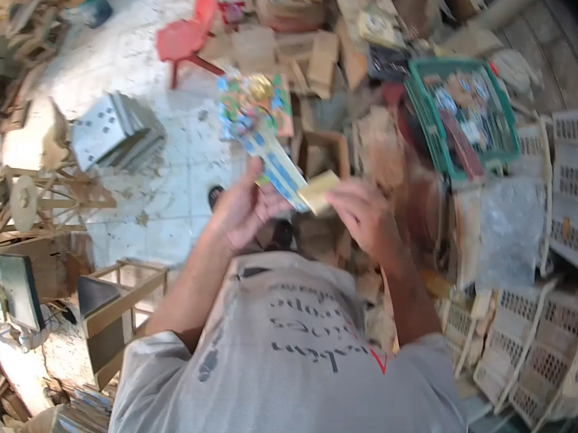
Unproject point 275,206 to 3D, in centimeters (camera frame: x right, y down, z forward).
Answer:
(-1.8, -1.4, 35.4)

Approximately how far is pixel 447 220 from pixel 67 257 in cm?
179.7

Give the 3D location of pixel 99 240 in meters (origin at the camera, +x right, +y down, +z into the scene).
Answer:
(-1.174, 0.144, 1.219)

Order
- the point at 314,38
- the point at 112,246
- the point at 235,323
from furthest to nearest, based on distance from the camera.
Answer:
the point at 112,246 → the point at 314,38 → the point at 235,323

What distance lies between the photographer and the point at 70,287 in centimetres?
108.7

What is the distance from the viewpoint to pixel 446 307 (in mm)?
648

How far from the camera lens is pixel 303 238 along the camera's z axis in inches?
53.74

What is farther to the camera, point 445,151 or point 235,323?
point 445,151

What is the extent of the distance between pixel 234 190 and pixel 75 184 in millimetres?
1463

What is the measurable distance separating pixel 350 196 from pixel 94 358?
0.817 meters

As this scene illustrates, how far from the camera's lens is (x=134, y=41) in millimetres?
1210

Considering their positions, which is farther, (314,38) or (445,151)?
(314,38)

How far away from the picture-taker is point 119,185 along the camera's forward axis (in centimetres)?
121.6

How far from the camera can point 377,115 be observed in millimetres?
847

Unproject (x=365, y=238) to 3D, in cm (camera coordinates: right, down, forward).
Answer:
(10.8, 2.9, 33.6)

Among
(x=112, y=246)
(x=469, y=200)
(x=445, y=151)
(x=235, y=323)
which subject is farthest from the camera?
(x=112, y=246)

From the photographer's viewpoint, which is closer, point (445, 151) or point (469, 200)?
point (445, 151)

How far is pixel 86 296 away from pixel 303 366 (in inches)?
39.18

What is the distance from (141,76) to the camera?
1222 millimetres

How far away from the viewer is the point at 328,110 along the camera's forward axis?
4.175 feet

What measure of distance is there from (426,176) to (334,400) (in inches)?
23.24

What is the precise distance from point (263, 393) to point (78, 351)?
2.002m

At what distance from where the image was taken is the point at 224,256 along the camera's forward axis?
1.065 ft
